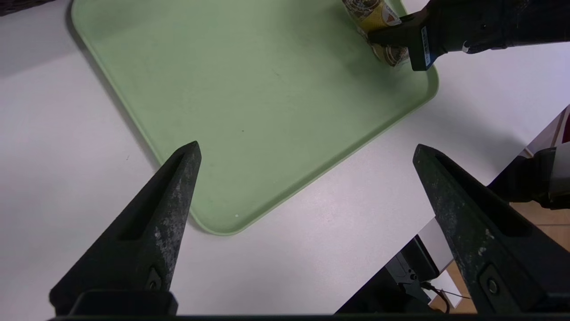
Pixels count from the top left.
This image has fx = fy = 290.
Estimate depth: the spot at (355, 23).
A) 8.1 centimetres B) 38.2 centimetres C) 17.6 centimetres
B)
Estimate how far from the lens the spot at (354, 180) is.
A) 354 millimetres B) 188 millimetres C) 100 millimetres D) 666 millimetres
A)
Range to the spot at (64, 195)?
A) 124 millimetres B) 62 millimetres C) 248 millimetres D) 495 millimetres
C)
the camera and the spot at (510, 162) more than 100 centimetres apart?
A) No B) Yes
A)
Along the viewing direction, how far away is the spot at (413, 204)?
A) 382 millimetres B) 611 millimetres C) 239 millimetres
A)
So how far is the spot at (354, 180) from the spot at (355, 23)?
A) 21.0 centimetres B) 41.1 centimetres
A)
